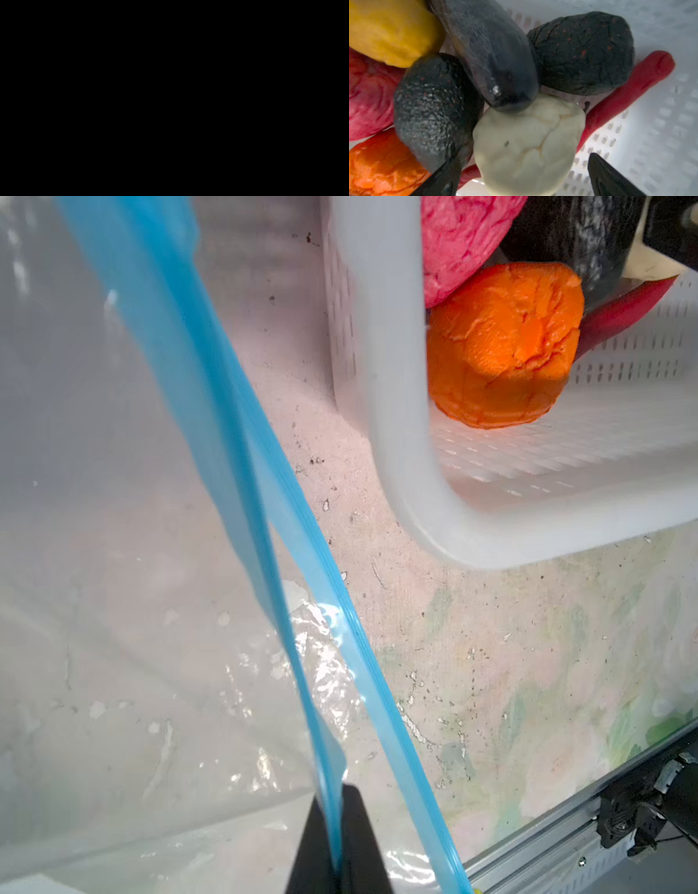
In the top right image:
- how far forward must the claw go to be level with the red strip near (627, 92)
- approx. 4.3 cm
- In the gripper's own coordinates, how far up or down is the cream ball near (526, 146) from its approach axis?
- 2.3 cm up
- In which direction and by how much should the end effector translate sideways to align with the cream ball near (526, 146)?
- 0.3 cm to the right
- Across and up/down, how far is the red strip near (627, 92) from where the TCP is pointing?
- 9.7 cm to the right, 2.7 cm up
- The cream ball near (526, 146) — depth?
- approx. 7.8 cm
